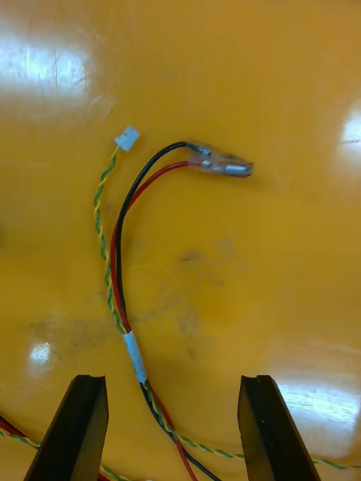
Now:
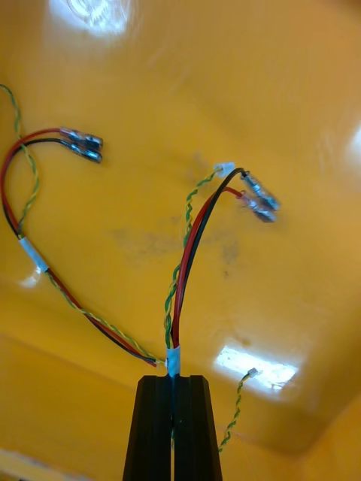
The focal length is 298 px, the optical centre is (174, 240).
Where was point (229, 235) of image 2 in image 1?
[181, 300]
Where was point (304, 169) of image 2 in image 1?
[256, 192]
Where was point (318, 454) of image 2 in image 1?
out of view
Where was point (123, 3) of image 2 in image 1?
out of view
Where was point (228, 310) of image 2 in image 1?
[209, 400]
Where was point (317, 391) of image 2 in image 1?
out of view
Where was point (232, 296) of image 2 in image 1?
[208, 380]
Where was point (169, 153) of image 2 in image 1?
[72, 212]
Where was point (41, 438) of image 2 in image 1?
out of view
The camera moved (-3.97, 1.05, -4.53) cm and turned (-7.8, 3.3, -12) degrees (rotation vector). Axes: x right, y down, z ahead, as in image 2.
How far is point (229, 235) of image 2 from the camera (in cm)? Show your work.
Match in image 1: (181, 300)
Lens distortion: small
Corrected for the turn = (181, 300) rotated by (7.8, -3.3, 12) degrees = (156, 257)
Parallax in x = 156 - 229 = -73 px
Pixels from centre = 156 - 174 = -18 px
Depth = (focal length × move right - pixels from centre × move ahead) / parallax = (298 × (-3.97) - (-18) × (-4.53)) / (-73) = (-1183.06 - 81.54) / (-73) = -1264.6 / (-73) = 17.3 cm
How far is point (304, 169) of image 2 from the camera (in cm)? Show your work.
Match in image 1: (256, 192)
Lens distortion: small
Corrected for the turn = (256, 192) rotated by (7.8, -3.3, 12) degrees = (252, 167)
Parallax in x = 252 - 304 = -52 px
Pixels from centre = 252 - 174 = 78 px
Depth = (focal length × move right - pixels from centre × move ahead) / parallax = (298 × (-3.97) - 78 × (-4.53)) / (-52) = (-1183.06 - (-353.34)) / (-52) = -829.72 / (-52) = 16.0 cm
